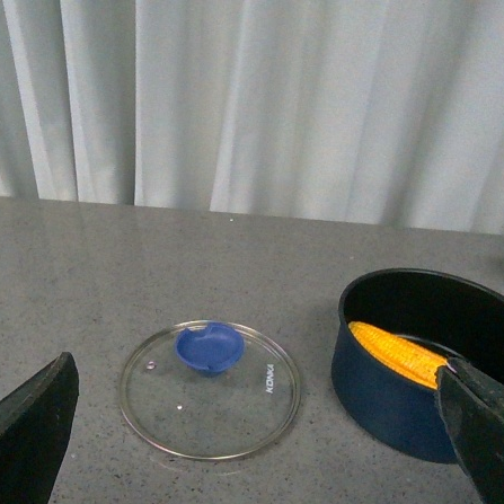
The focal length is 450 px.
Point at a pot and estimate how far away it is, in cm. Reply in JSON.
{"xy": [394, 396], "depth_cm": 34.2}
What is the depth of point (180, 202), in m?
0.769
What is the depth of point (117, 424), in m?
0.386
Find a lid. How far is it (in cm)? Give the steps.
Location: (212, 389)
Endpoints: (118, 391), (300, 391)
Size in pixels = 300 - 118 = 182 px
True size ≈ 17.0 cm
Depth = focal length × true size / size in pixels = 450 × 17.0 / 182 = 42.0 cm
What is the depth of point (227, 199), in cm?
74.6
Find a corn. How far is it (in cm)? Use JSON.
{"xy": [398, 353], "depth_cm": 36.1}
